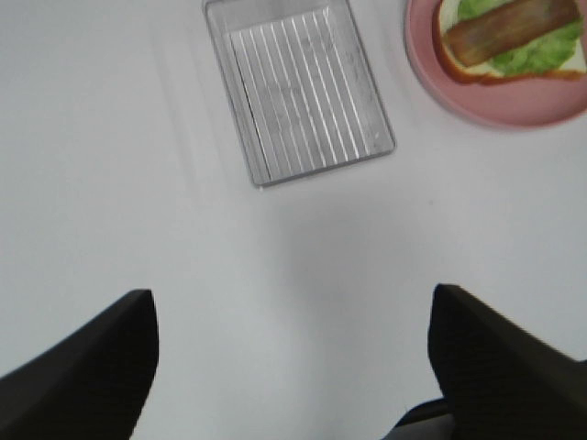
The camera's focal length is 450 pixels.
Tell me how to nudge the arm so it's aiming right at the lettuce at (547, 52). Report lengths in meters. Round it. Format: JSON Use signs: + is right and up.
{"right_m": 0.24, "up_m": 0.05}
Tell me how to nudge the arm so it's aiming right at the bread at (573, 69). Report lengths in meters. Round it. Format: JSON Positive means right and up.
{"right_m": 0.27, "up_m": 0.04}
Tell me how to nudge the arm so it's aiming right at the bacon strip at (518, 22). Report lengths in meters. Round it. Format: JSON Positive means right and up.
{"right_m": 0.22, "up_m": 0.08}
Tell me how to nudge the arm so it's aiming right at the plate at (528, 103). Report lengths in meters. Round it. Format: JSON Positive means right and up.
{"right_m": 0.23, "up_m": 0.00}
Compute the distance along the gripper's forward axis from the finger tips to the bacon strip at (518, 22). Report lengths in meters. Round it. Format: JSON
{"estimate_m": 0.35}
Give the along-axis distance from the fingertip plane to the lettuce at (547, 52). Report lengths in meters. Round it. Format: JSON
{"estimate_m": 0.34}
